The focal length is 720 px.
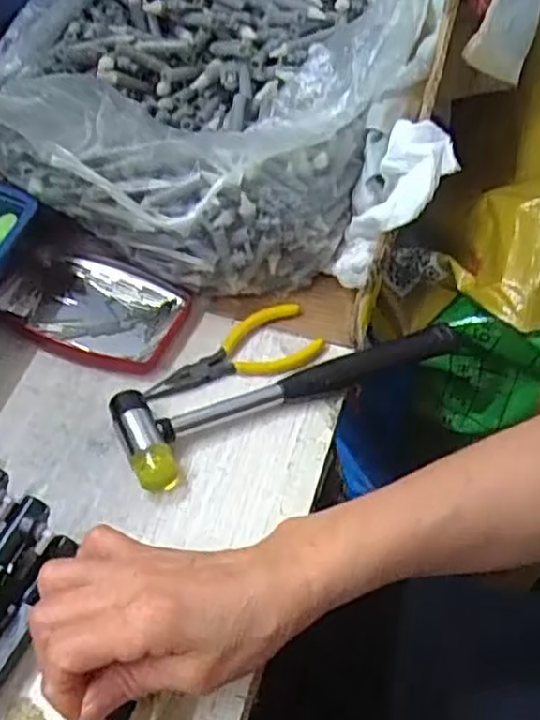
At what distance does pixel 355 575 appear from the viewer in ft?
1.026

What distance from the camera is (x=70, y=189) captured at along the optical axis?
1.532 feet

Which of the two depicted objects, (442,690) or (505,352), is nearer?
(442,690)

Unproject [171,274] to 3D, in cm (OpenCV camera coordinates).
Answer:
(-6.6, -5.7, 48.4)

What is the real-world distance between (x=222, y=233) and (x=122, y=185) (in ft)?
0.229

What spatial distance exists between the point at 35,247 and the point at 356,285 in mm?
231

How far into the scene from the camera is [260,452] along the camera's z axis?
43.4cm

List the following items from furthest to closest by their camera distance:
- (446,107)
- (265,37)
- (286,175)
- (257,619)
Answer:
(446,107) → (265,37) → (286,175) → (257,619)

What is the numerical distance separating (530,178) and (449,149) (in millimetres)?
110

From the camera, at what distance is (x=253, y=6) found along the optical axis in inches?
22.20

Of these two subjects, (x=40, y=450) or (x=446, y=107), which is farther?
(x=446, y=107)

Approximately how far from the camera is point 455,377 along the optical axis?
0.572m

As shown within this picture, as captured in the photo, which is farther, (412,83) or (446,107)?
(446,107)

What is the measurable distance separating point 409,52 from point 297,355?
0.721 feet

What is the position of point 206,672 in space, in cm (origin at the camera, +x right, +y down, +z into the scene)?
(-2.6, 12.6, 28.3)

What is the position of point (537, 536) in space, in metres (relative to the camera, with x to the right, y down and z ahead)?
(0.129, 0.085, 0.342)

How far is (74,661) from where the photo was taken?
274mm

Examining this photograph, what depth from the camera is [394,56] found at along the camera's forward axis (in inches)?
18.99

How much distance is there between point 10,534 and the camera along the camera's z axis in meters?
0.354

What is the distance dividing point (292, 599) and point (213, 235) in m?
0.252

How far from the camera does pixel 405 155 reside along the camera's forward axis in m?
0.483

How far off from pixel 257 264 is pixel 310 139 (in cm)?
8.7

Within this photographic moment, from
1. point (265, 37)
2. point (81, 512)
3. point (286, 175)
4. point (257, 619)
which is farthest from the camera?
point (265, 37)
